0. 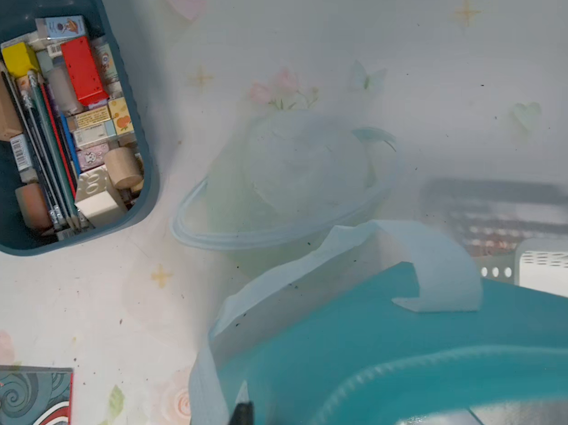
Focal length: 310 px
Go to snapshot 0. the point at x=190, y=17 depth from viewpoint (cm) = 37
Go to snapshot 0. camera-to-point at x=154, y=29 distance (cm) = 36
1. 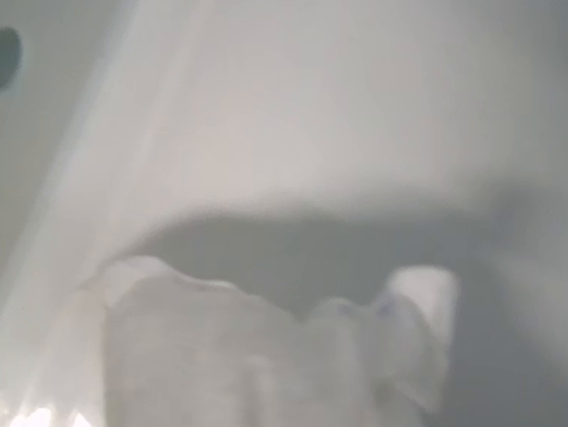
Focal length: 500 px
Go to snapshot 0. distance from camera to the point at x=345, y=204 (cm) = 35
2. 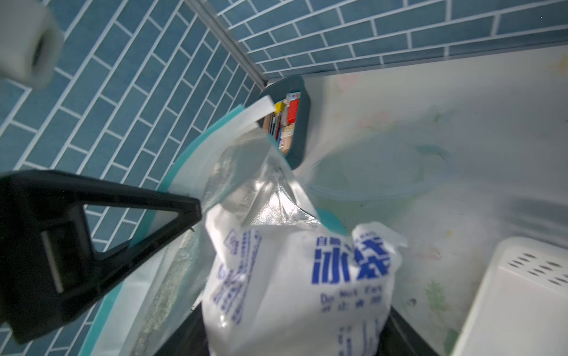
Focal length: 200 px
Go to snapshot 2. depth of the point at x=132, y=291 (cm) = 13
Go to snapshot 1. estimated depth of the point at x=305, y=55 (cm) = 9
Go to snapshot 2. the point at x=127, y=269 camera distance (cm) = 11
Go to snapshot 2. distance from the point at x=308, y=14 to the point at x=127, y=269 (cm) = 55
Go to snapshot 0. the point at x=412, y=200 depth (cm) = 36
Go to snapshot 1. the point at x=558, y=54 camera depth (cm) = 9
